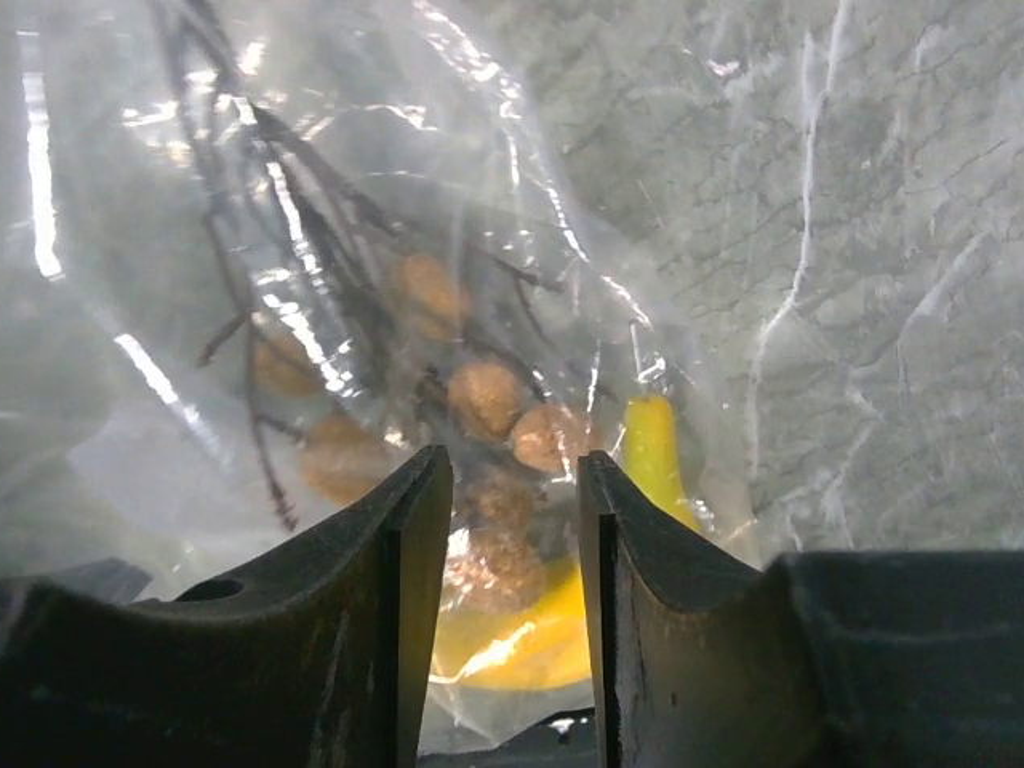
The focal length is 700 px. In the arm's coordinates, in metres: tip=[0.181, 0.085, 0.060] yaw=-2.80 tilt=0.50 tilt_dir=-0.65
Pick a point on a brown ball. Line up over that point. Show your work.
Brown ball: at (552, 432)
Going straight down, the gripper lands at: (571, 370)
Error right in the picture ≈ -0.004 m
Error up in the picture ≈ -0.017 m
Picture right, in the arm's axes = (cos(yaw), sin(yaw)) = (cos(-2.80), sin(-2.80)) = (-0.942, -0.335)
Picture up, in the arm's axes = (-sin(yaw), cos(yaw)) = (0.335, -0.942)
Move = error right · picture right + error up · picture up = -0.004 · (-0.942, -0.335) + (-0.017) · (0.335, -0.942) = (-0.002, 0.017) m
New position = tip + move = (0.181, 0.085) + (-0.002, 0.017) = (0.179, 0.102) m
Length of the move = √((-0.002)² + 0.017²) = 0.017 m
Already lined up (within 0.02 m)? 0.017 < 0.02, so yes
